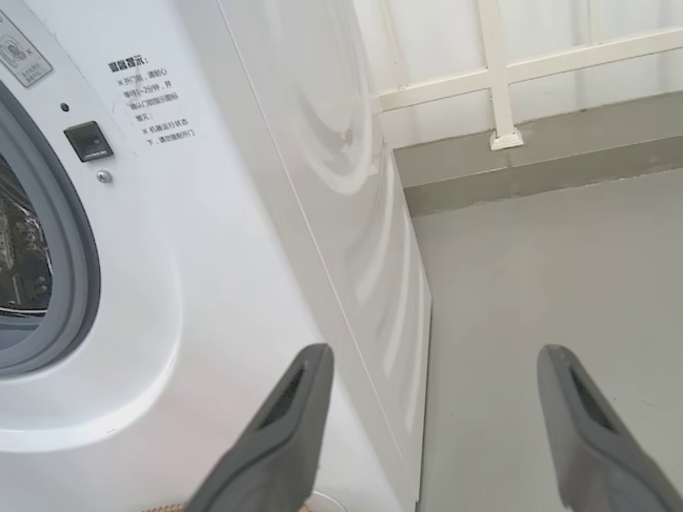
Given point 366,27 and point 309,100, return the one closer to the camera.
point 309,100
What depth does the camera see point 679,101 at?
about 109.1 centimeters
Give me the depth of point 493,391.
about 66.6 centimeters
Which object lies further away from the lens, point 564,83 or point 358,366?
point 564,83
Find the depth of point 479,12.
about 101.0 centimeters
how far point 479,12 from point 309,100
about 73.6 centimeters
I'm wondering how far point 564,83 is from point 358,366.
about 104.5 centimeters
